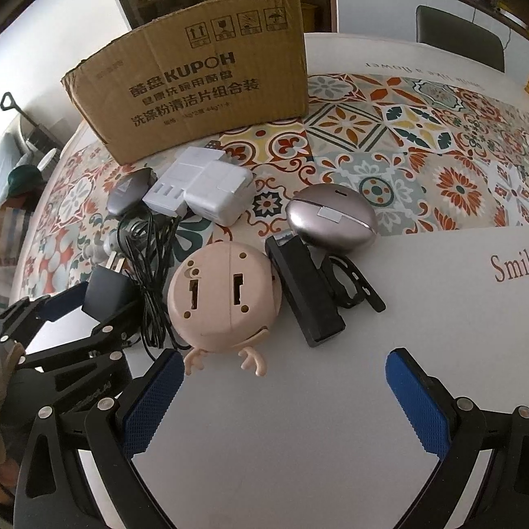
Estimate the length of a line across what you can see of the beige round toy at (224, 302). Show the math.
Actual span: about 6.5 cm
Endpoints: (224, 352), (225, 241)
Span in the image = sqrt((225 - 224)^2 + (352 - 241)^2) = 111 px
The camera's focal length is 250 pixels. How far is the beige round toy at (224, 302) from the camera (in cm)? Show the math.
Depth = focal length * actual span / span in the image = 250 * 6.5 / 111 = 14.6 cm
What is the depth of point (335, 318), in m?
0.134
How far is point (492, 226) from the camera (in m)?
0.167
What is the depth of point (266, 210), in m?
0.192
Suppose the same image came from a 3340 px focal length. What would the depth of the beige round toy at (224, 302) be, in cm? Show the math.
Depth = focal length * actual span / span in the image = 3340 * 6.5 / 111 = 195.6 cm
